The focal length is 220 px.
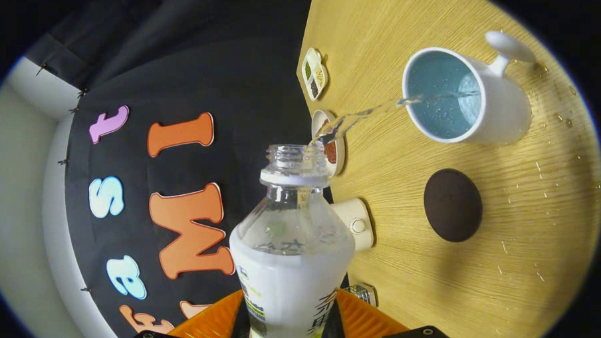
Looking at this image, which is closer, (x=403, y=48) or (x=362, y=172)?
(x=403, y=48)

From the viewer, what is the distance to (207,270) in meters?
0.65

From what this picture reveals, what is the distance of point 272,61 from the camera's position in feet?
2.89

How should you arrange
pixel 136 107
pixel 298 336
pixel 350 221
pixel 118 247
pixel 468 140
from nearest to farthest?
pixel 298 336, pixel 468 140, pixel 350 221, pixel 118 247, pixel 136 107

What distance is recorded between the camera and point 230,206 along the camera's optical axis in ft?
2.35

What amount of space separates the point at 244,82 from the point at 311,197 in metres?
0.91

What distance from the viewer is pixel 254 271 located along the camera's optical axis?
0.251ft

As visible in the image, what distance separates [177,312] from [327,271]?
958mm

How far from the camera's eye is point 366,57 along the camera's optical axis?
33.4 cm

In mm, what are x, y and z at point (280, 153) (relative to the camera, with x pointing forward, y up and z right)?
(91, 8, -8)

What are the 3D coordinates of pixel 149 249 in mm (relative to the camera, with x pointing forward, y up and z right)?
(656, -347, -603)

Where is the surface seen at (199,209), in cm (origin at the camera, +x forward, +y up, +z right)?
(70.1, -15.6, -35.9)

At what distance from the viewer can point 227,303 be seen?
0.331 ft

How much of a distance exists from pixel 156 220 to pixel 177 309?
439mm

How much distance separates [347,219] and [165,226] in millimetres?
666

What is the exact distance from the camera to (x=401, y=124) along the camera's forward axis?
0.978 ft

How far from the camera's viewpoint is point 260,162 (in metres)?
0.76

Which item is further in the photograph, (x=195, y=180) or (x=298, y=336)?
(x=195, y=180)

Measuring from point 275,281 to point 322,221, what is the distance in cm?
3.5

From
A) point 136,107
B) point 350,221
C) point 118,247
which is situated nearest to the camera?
point 350,221

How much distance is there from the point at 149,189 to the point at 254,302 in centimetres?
85.3

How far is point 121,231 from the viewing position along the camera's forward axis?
2.171 ft

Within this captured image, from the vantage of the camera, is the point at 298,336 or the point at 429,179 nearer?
the point at 298,336
